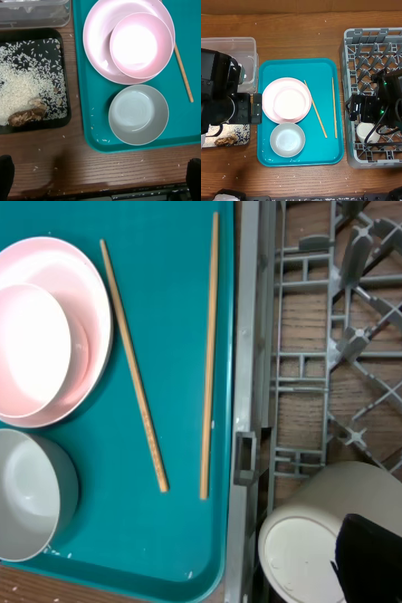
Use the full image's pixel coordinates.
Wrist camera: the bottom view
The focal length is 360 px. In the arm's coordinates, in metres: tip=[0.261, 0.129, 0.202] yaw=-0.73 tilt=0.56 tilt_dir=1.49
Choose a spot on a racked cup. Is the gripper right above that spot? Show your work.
Racked cup: at (313, 547)
Spot straight below the gripper: (235, 466)
Gap right in the image ≈ 0.040 m
Gap up in the image ≈ -0.037 m
Image right, in the arm's axes = (cos(yaw), sin(yaw)) = (cos(-0.73), sin(-0.73)) = (0.745, -0.667)
Image up, in the arm's axes = (-sin(yaw), cos(yaw)) = (0.667, 0.745)
Move = gap right · image right + gap up · image up = 0.040 · (0.745, -0.667) + (-0.037) · (0.667, 0.745) = (0.005, -0.054) m
New position = tip + move = (0.261, 0.129) + (0.005, -0.054) = (0.266, 0.075) m
Distance to move = √(0.005² + (-0.054)²) = 0.054 m
Lined up (within 0.02 m)? 0.054 ≥ 0.02, so no
